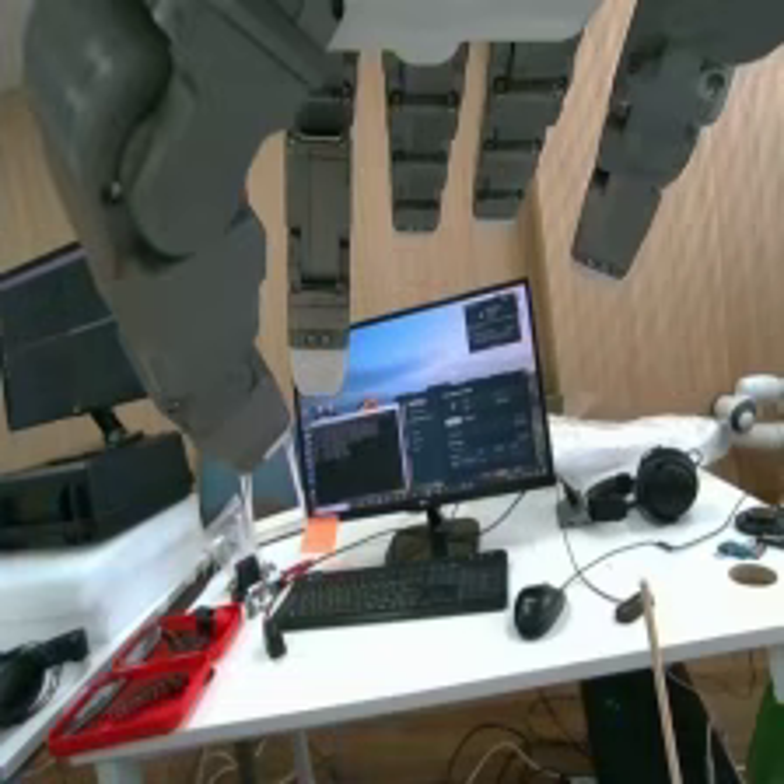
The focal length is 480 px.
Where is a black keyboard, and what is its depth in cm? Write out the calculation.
Pixel: (477, 582)
Endpoints: (286, 604), (506, 580)
Apparent size = √((506 − 286)² + (604 − 580)²) = 221 px
Physical size ≈ 41.9 cm
Depth = focal length × physical size / apparent size = 480 × 41.9 / 221 = 91.0 cm
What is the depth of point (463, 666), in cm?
68.2
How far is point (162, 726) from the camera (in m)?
0.68
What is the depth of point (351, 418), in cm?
106.6
